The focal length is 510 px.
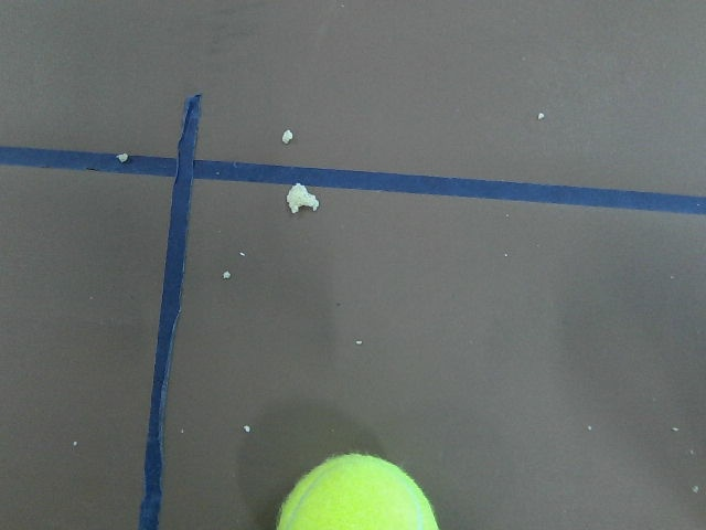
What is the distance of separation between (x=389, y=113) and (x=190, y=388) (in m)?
0.17

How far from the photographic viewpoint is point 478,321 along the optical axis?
263 millimetres

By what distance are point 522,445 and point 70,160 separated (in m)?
0.27

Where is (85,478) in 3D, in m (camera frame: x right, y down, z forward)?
(-0.130, 0.102, 0.248)

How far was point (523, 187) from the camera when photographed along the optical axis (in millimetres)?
271

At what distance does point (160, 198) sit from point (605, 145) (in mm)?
236

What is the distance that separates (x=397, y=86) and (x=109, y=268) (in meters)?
0.18

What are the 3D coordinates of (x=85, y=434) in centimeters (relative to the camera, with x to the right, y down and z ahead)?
(-13.1, 8.1, 25.0)

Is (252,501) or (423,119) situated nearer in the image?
(252,501)

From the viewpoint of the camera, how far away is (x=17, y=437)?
24.9 cm

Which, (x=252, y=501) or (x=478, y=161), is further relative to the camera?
(x=478, y=161)

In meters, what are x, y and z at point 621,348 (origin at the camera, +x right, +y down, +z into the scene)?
(0.138, 0.041, 0.264)

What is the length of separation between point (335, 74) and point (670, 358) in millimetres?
229

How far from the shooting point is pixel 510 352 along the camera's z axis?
0.860 feet

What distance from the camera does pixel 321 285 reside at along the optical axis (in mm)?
262

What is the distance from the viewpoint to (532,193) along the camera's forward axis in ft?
0.89

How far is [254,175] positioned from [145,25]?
0.10 metres

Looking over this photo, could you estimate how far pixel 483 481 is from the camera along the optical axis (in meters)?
0.26

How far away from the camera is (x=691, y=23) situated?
284 millimetres

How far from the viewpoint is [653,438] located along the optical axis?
260mm
